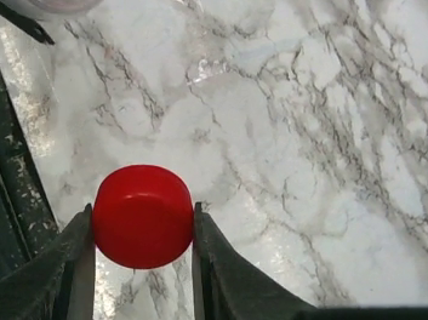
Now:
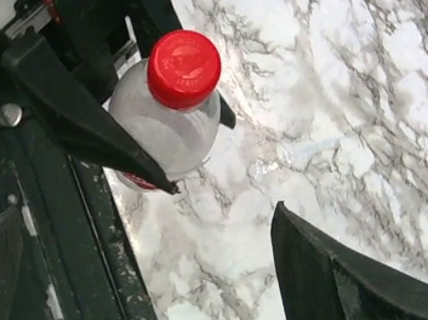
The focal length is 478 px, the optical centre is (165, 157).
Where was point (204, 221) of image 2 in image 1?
[129, 134]
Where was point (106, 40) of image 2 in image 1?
out of view
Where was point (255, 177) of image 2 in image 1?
[195, 81]
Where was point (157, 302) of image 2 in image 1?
hidden
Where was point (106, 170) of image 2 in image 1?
[0, 61]
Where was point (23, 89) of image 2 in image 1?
moved
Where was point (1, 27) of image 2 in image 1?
out of view
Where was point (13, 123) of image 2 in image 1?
out of view
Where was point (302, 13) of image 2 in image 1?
out of view
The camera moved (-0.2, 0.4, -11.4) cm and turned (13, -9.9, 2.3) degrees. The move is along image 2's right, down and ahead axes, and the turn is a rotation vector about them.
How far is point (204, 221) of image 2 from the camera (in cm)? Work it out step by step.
In image 1: (129, 134)
Lens distortion: small
With the camera's turn undone = (129, 134) rotated by (-13, 9.9, -2.3) degrees = (214, 244)
Parallax in y = 244 - 221 = 23 px
Pixels from centre = 244 - 157 = 87 px
Depth = (focal length · move down - pixels from centre · move ahead) / parallax = (478 · 0.4 - 87 · (-11.4)) / 23 = (191.2 - (-991.8)) / 23 = 1183 / 23 = 51.4 cm
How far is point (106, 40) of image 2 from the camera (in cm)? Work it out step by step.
In image 1: out of view, so can't triangulate
Depth ≈ 28.3 cm
